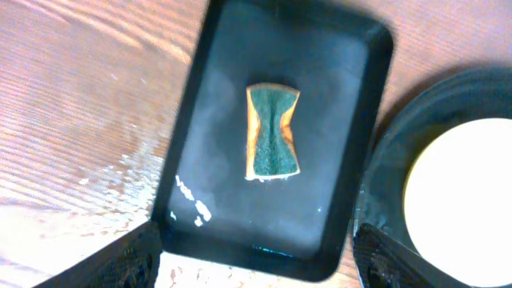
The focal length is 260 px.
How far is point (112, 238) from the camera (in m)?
0.265
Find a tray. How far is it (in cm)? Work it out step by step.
Location: (267, 226)
Endpoints: (179, 110), (364, 157)
Apparent span = sqrt((364 - 179)^2 + (157 - 110)^2) = 191 px
Physical span ≈ 19.3 cm
Distance = focal length * physical span / apparent span = 260 * 19.3 / 191 = 26.3 cm
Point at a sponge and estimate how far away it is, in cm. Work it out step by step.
Location: (273, 163)
Endpoints: (272, 84), (272, 178)
Apparent span = 178 - 84 = 94 px
Physical span ≈ 9.1 cm
Distance = focal length * physical span / apparent span = 260 * 9.1 / 94 = 25.2 cm
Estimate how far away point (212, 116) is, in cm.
27.4
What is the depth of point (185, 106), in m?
0.253
